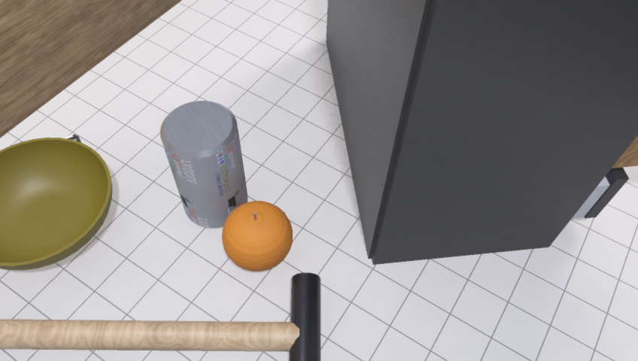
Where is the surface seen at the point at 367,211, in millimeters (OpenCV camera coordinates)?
(46, 30, 508)

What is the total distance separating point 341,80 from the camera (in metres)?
0.604

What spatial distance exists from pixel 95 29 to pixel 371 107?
2.815 feet

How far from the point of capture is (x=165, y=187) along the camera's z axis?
1.865 feet

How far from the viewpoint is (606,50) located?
32.1 cm

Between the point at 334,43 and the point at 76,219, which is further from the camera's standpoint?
the point at 334,43

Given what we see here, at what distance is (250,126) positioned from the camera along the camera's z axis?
62.1 cm

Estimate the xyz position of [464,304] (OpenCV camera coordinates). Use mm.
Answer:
(136, 116, 502)

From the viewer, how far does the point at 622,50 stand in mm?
322

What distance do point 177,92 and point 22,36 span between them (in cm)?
50.3

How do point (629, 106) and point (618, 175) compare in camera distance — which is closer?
point (629, 106)

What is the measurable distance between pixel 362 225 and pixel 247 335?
0.162 m

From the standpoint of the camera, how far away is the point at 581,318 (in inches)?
19.57

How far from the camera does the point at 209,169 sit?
0.459m

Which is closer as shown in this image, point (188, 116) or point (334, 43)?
point (188, 116)

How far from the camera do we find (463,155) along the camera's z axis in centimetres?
39.1

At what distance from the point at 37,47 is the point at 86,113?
48.5cm
